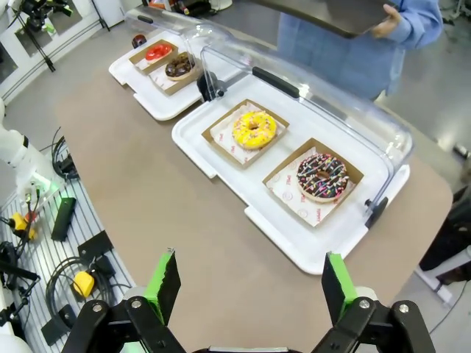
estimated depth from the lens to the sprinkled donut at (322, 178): 46 cm
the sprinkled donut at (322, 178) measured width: 9 cm
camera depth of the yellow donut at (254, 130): 54 cm
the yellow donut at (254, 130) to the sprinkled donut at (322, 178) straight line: 18 cm
